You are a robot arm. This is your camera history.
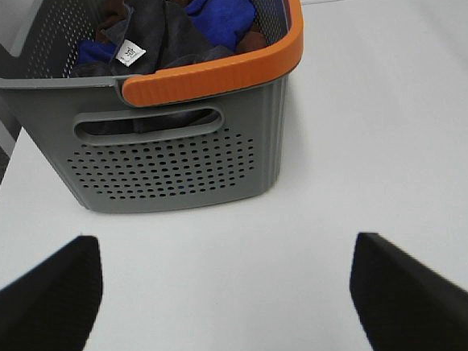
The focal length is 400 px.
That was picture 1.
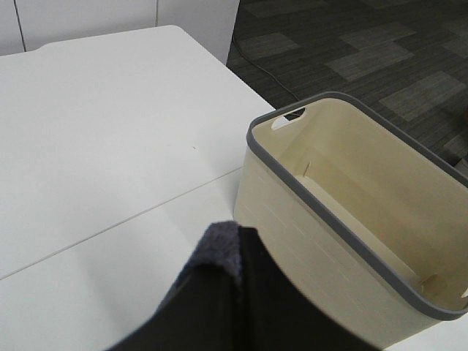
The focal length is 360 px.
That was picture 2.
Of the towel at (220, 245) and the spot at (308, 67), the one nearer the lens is the towel at (220, 245).
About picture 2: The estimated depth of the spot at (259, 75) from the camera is 246.4 cm.
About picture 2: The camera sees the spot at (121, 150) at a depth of 74.2 cm.
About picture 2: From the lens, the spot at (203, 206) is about 68.1 cm away.
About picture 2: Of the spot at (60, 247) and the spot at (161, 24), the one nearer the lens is the spot at (60, 247).
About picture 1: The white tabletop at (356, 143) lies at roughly 48.1 cm from the camera.
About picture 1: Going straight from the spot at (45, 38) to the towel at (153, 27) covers 11.9 cm.
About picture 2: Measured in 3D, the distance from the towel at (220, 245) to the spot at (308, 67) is 271.6 cm.
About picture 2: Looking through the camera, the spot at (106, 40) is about 102.8 cm away.
